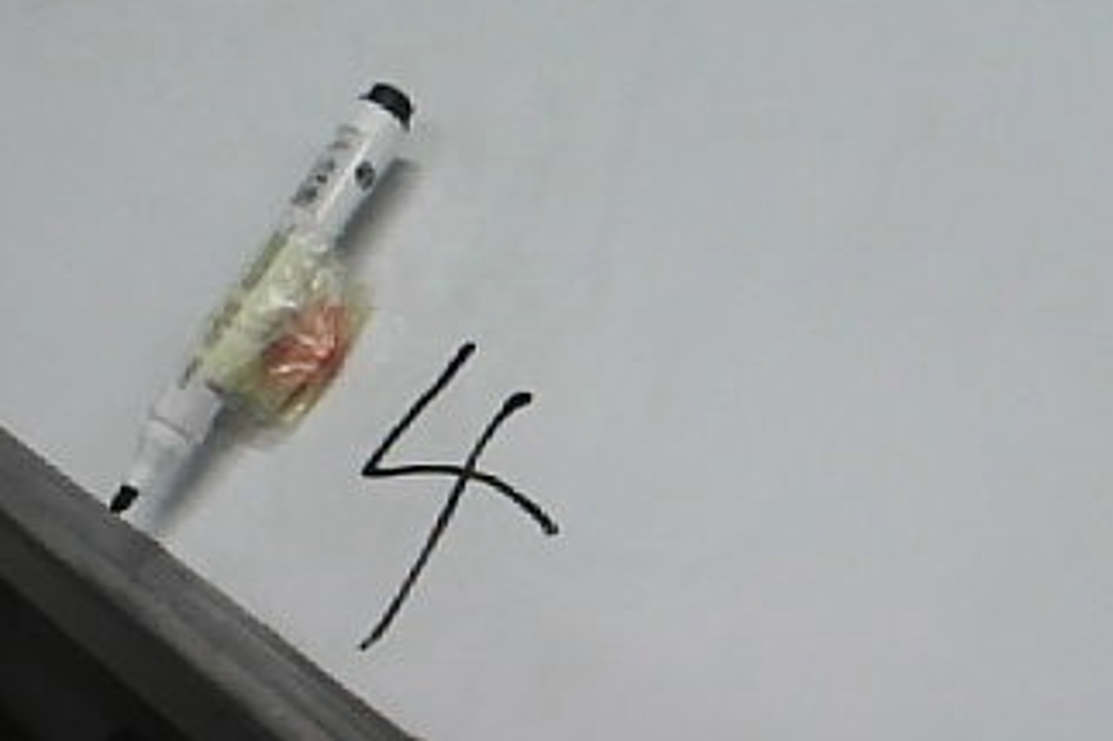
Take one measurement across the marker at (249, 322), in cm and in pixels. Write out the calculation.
Physical size ≈ 12.9 cm
Opposite edges: (130, 505), (398, 95)
Size in pixels = sqrt((398 - 130)^2 + (505 - 95)^2) = 490 px
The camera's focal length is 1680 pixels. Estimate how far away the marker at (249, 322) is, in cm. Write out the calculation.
Distance = focal length * physical size / size in pixels = 1680 * 12.9 / 490 = 44.2 cm
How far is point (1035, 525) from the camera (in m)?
0.332
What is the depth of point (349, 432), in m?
0.424
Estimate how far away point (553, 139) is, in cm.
43.7
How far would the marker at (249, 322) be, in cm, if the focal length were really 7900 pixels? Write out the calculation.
Distance = focal length * physical size / size in pixels = 7900 * 12.9 / 490 = 208.0 cm
